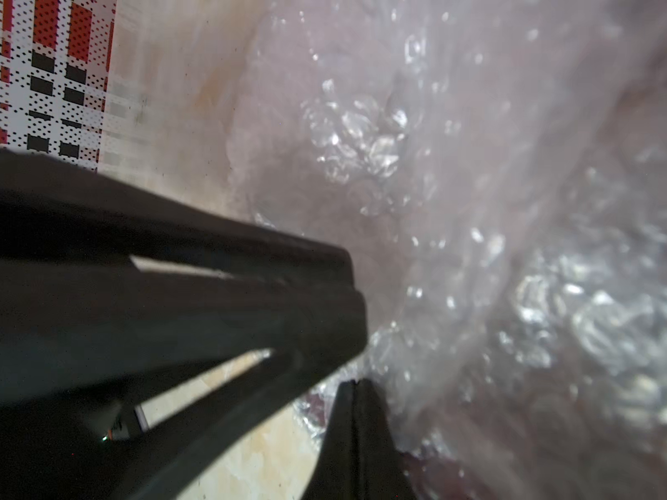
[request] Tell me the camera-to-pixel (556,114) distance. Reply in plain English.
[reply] That's 60 mm.
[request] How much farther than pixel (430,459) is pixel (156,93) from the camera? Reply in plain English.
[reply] Looks like 214 mm.
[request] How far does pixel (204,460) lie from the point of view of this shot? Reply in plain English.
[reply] 64 mm from the camera.
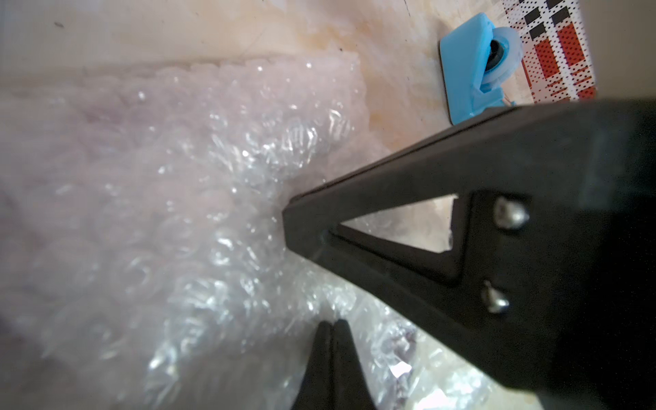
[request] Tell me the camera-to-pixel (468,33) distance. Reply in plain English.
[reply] That's 220 mm.
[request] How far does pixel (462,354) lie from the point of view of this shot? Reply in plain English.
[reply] 64 mm from the camera.
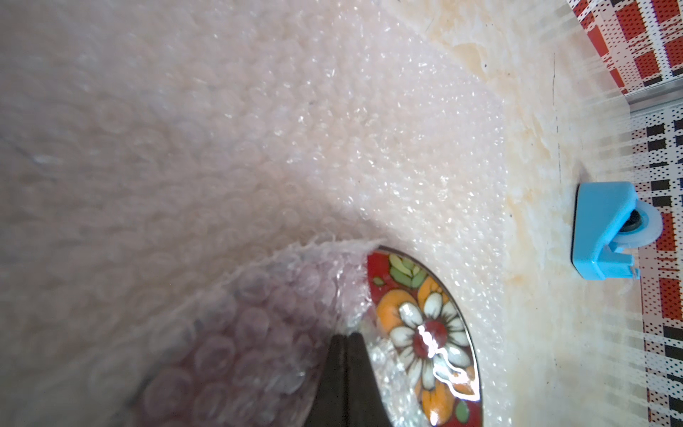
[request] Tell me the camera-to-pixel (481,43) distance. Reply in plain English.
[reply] That's 191 mm.
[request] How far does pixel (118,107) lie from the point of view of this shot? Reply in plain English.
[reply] 73 mm from the camera.
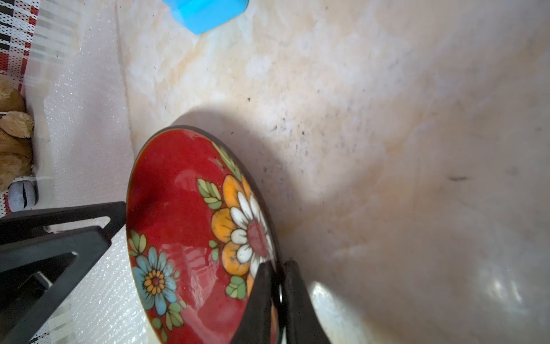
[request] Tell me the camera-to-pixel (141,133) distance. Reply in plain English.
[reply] That's 185 mm.
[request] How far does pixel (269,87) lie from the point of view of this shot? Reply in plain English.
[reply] 109 mm from the camera.
